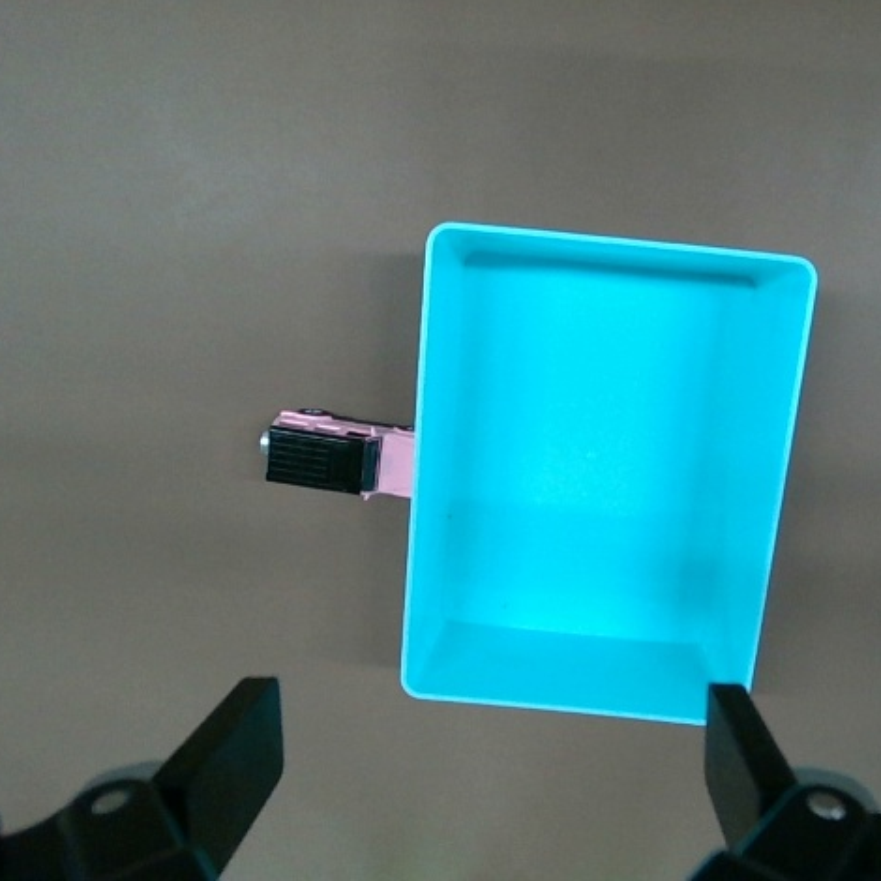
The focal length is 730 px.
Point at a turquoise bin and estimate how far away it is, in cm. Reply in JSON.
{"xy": [598, 471], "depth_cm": 56.5}
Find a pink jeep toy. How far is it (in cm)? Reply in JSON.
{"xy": [327, 454], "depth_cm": 52.1}
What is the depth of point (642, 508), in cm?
56.9
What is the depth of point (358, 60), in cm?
51.6
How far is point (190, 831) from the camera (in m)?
0.113
